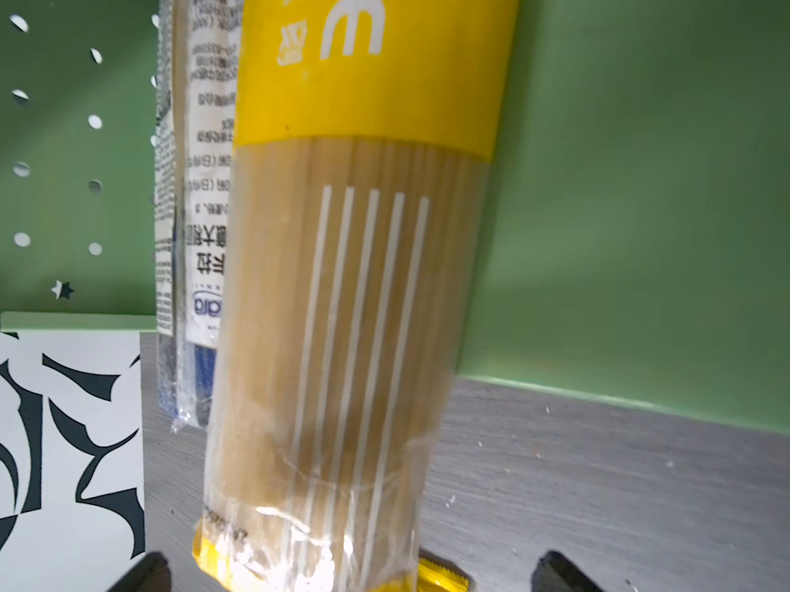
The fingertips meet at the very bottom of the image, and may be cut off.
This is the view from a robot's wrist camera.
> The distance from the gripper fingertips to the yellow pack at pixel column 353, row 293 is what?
6.1 centimeters
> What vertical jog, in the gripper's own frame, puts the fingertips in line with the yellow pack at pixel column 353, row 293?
up 5.7 centimeters
